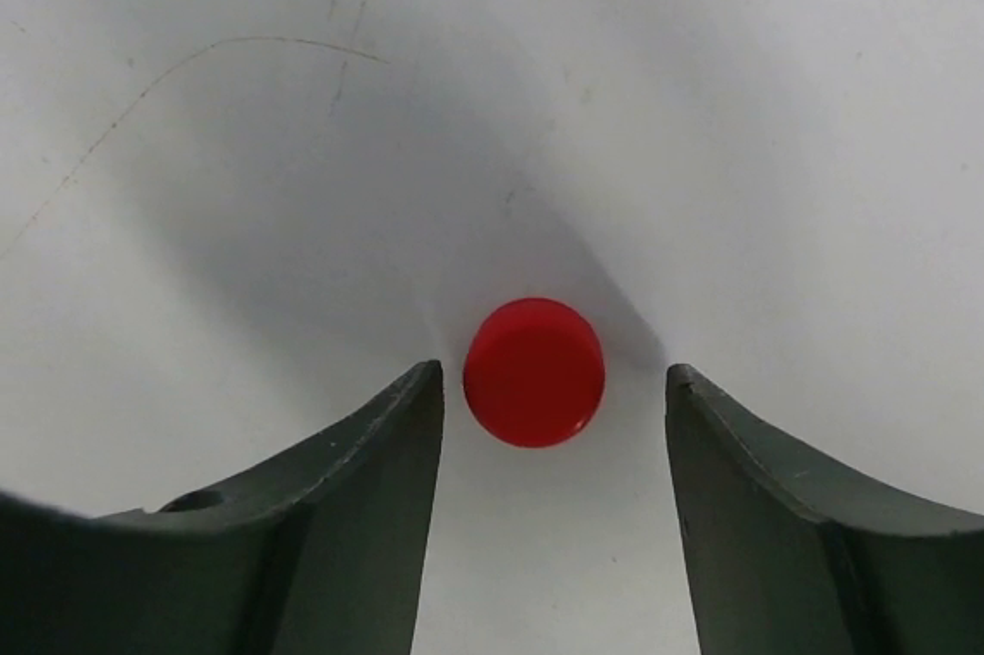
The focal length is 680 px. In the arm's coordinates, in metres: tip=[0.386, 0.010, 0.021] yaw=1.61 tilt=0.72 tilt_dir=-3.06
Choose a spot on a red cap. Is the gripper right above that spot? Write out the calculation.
Red cap: at (535, 371)
Going straight down, the gripper lands at: (553, 379)
Error right in the picture: about -0.004 m
Error up in the picture: about 0.003 m
Picture right, in the arm's axes = (cos(yaw), sin(yaw)) = (cos(1.61), sin(1.61)) = (-0.039, 0.999)
Picture up, in the arm's axes = (-sin(yaw), cos(yaw)) = (-0.999, -0.039)
Move = error right * picture right + error up * picture up = -0.004 * (-0.039, 0.999) + 0.003 * (-0.999, -0.039) = (-0.003, -0.004) m
Target = tip + move = (0.386, 0.010) + (-0.003, -0.004) = (0.383, 0.006) m
Length of the move = sqrt((-0.003)^2 + (-0.004)^2) = 0.005 m
Lined up (within 0.02 m)? 0.005 < 0.02, so yes
